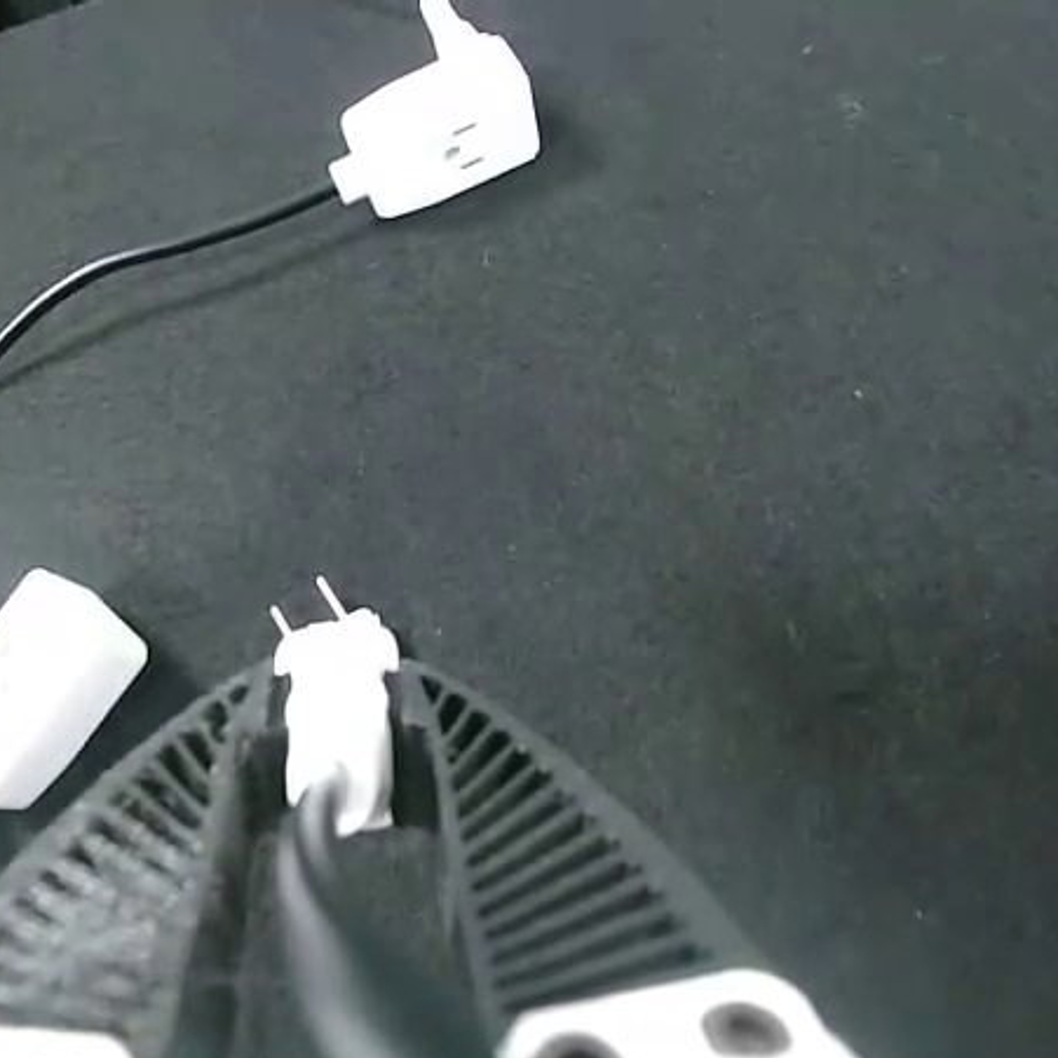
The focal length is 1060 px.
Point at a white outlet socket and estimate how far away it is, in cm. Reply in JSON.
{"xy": [437, 134], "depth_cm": 27.6}
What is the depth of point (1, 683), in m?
0.23
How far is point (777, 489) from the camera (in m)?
0.23
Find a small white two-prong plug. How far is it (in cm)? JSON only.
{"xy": [336, 693], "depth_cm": 12.5}
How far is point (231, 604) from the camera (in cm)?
25.4
